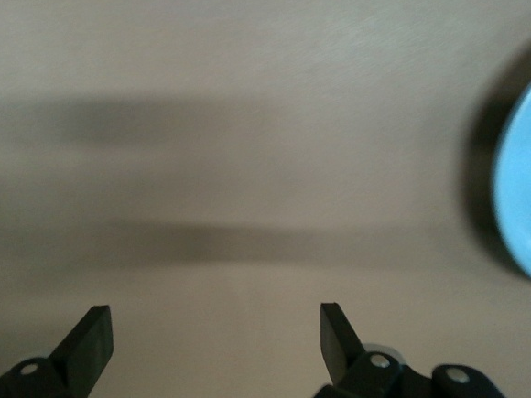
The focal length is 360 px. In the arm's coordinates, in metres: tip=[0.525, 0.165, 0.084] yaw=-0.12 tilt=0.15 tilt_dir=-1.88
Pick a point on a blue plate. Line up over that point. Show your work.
Blue plate: at (511, 180)
Going straight down, the gripper lands at: (226, 232)
Offset right in the image ≈ 0.183 m
Offset up in the image ≈ 0.039 m
Image right, in the arm's axes = (cos(yaw), sin(yaw)) = (cos(-0.12), sin(-0.12)) = (0.993, -0.120)
Image up, in the arm's axes = (-sin(yaw), cos(yaw)) = (0.120, 0.993)
Move = offset right · image right + offset up · image up = 0.183 · (0.993, -0.120) + 0.039 · (0.120, 0.993) = (0.186, 0.017) m
Target = tip + move = (0.525, 0.165) + (0.186, 0.017) = (0.711, 0.182) m
Distance to move = √(0.186² + 0.017²) = 0.187 m
Lined up before the move (within 0.02 m)? 0.187 ≥ 0.02, so no
